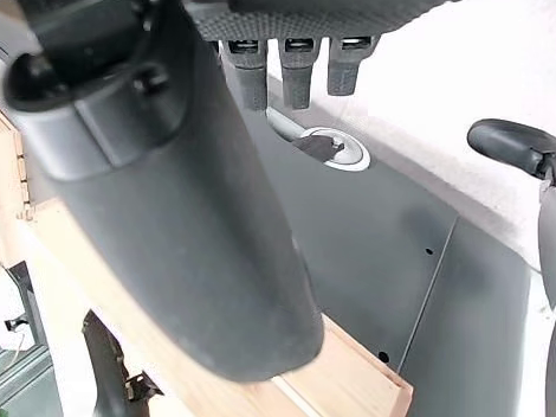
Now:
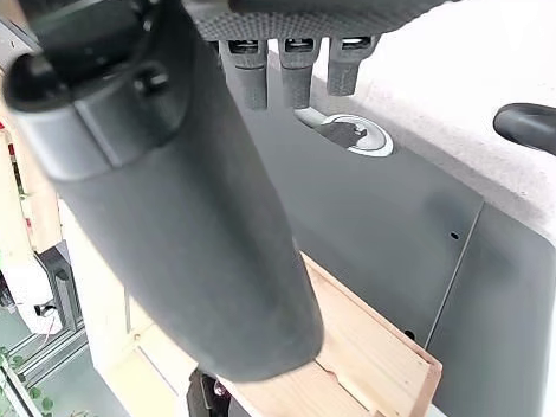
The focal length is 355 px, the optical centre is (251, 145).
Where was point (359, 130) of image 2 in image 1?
[336, 144]
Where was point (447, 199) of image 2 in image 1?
[422, 214]
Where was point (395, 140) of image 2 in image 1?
[372, 154]
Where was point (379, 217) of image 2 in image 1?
[355, 233]
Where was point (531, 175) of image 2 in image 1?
[503, 190]
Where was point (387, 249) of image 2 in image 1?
[362, 266]
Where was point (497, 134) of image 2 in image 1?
[471, 149]
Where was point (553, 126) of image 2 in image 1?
[524, 143]
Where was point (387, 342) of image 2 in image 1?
[361, 366]
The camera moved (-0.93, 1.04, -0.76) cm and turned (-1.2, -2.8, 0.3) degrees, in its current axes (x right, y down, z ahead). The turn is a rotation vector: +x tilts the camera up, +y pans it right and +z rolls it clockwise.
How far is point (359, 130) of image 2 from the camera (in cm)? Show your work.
Match in image 1: (336, 144)
Lens distortion: small
Corrected for the turn = (336, 144) rotated by (1.2, 2.8, -0.3) degrees = (355, 136)
Shift in y = 136 − 130 = 6 px, too small to triangulate
Estimated depth ≈ 67.7 cm
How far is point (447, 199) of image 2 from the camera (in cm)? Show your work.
Match in image 1: (422, 214)
Lens distortion: small
Corrected for the turn = (422, 214) rotated by (1.2, 2.8, -0.3) degrees = (444, 207)
Shift in y = 207 − 199 = 8 px, too small to triangulate
Estimated depth ≈ 57.1 cm
